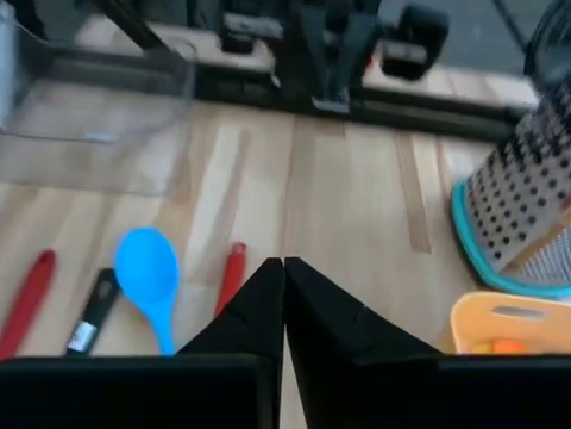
In this image, the depth of the point at (159, 147) is roughly 16 inches.
The distance from the camera to the point at (317, 172) is 19 inches.
The range from the camera to the point at (205, 310) is 14 inches.
Relative to the camera, the point at (472, 136) sits at a depth of 22 inches.
In the depth comparison of the point at (274, 349) and the point at (300, 44), the closer one is the point at (274, 349).
